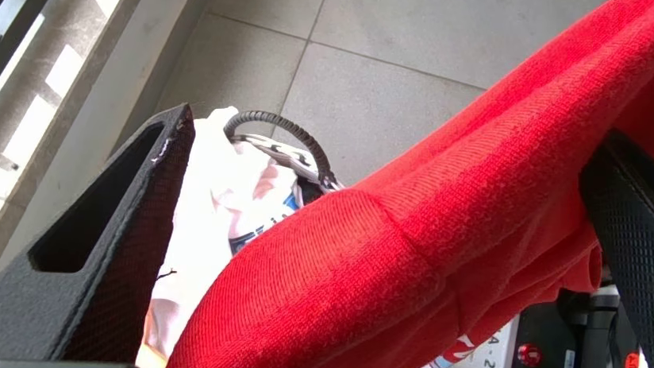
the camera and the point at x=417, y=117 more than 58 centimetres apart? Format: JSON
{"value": true}
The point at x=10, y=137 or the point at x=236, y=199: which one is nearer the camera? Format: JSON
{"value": "point at x=236, y=199"}
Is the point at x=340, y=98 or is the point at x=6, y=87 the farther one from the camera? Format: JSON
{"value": "point at x=340, y=98"}
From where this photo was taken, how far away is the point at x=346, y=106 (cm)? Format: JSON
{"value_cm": 105.3}
